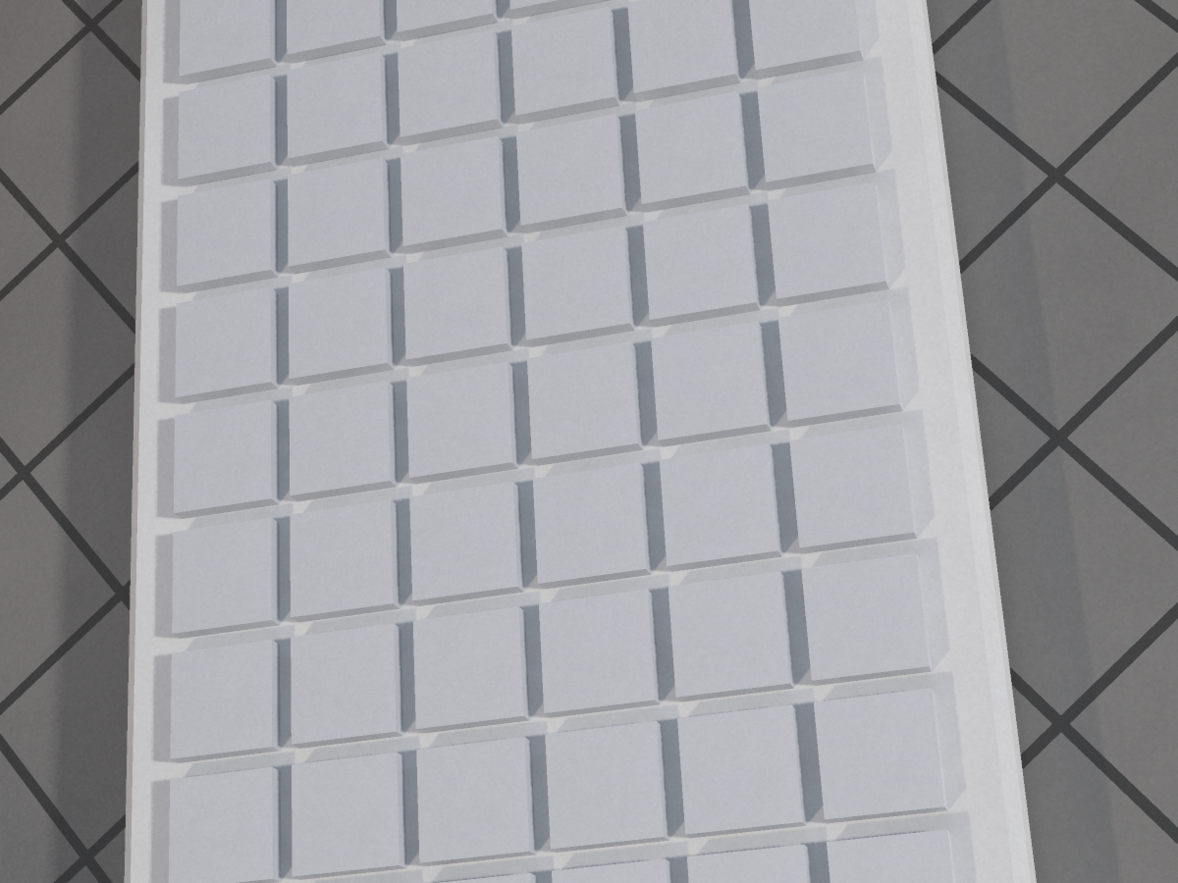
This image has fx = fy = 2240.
Operator: Find the depth of the spot at pixel (104, 744). A rough figure will do. Reply in plain English.
Robot: Relative to the camera, the spot at pixel (104, 744) sits at a depth of 349 mm.
Operator: From where this photo was taken, how far away is the spot at pixel (852, 818)? A rough figure will do. Reply in plain English.
Robot: The spot at pixel (852, 818) appears at a camera distance of 297 mm.
Operator: How far is the spot at pixel (194, 482) from the spot at pixel (790, 3)? A rough figure will do. Reply in plain English.
Robot: The distance of the spot at pixel (194, 482) from the spot at pixel (790, 3) is about 116 mm.
Operator: depth from camera for the spot at pixel (209, 782)
A rough figure will do. Reply in plain English.
Robot: The spot at pixel (209, 782) appears at a camera distance of 323 mm.
Operator: Can you estimate how far the spot at pixel (304, 689) is from the spot at pixel (820, 258)? A rough figure will do. Reply in plain English.
Robot: Between the spot at pixel (820, 258) and the spot at pixel (304, 689), the distance is 97 mm.
Operator: For this image, determine the depth of the spot at pixel (790, 3). A rough figure will do. Reply in plain English.
Robot: The picture puts the spot at pixel (790, 3) at a depth of 340 mm.
Operator: Please determine how far apart the spot at pixel (209, 782) and the spot at pixel (852, 818) are. A rough figure will do. Reply in plain English.
Robot: A straight line from the spot at pixel (209, 782) to the spot at pixel (852, 818) would be 93 mm long.
Operator: Work out how far the spot at pixel (304, 689) is from the camera's viewpoint. A rough figure will do. Reply in plain English.
Robot: In this image, the depth of the spot at pixel (304, 689) is roughly 324 mm.
